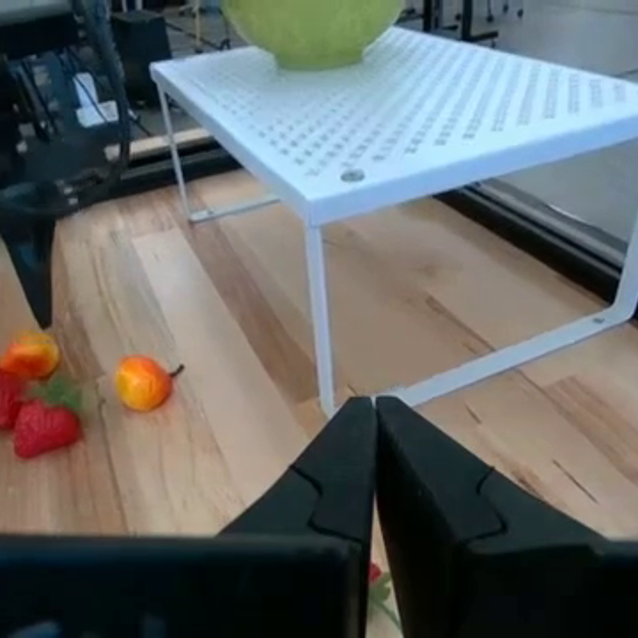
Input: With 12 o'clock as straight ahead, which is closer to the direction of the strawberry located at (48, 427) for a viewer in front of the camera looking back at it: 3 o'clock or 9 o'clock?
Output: 3 o'clock.
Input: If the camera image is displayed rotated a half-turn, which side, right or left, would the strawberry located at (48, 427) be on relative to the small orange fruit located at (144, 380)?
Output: Right.
